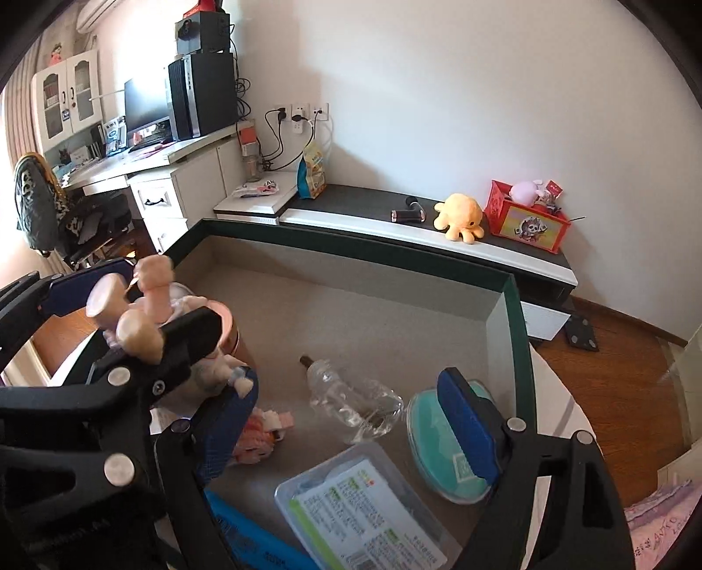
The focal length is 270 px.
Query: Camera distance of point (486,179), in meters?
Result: roughly 0.968 meters
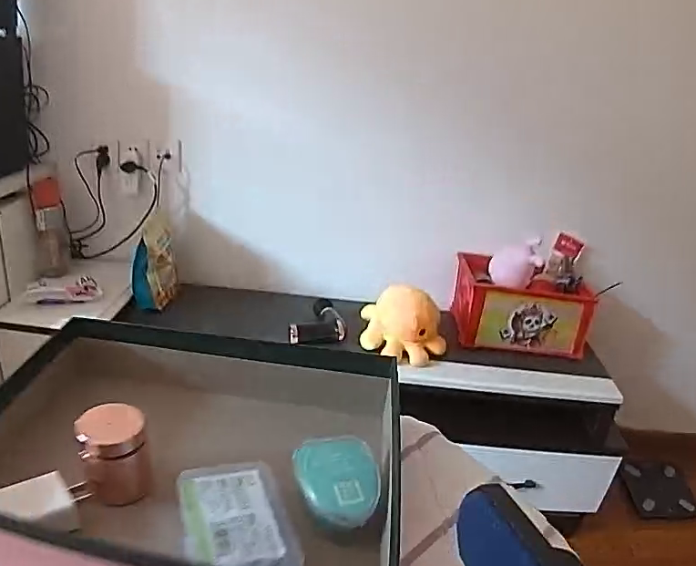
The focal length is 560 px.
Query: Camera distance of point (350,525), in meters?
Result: roughly 0.310 meters
